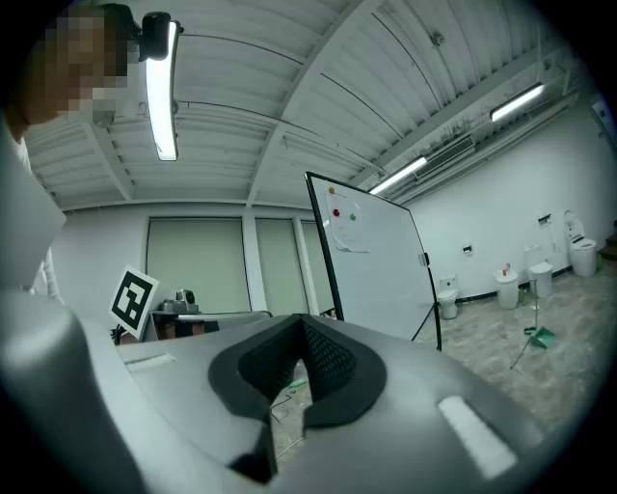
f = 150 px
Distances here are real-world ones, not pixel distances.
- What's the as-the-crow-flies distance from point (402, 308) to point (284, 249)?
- ~2407 mm
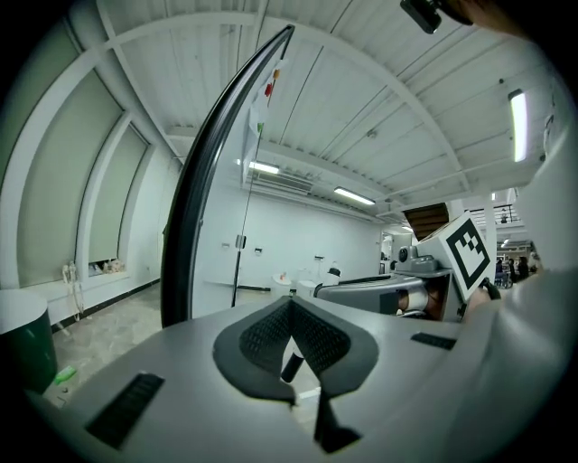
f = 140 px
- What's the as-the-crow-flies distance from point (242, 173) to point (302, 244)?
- ~3378 mm
